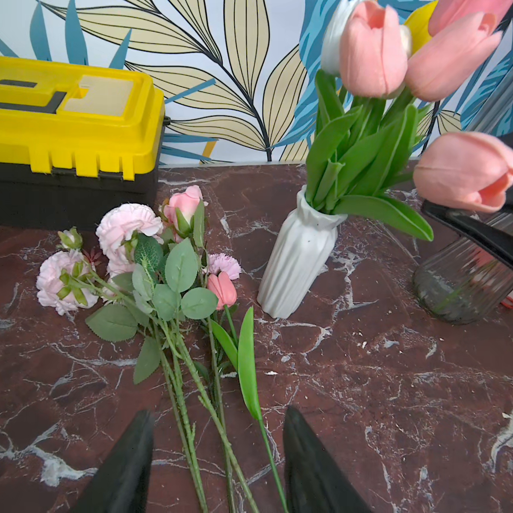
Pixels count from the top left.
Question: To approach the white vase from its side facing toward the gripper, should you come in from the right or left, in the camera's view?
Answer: left

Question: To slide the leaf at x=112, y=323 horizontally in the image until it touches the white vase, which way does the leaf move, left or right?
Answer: right

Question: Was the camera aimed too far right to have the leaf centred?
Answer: yes

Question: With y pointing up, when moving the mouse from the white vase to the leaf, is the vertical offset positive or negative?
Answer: negative

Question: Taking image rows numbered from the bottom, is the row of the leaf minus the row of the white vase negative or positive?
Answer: negative

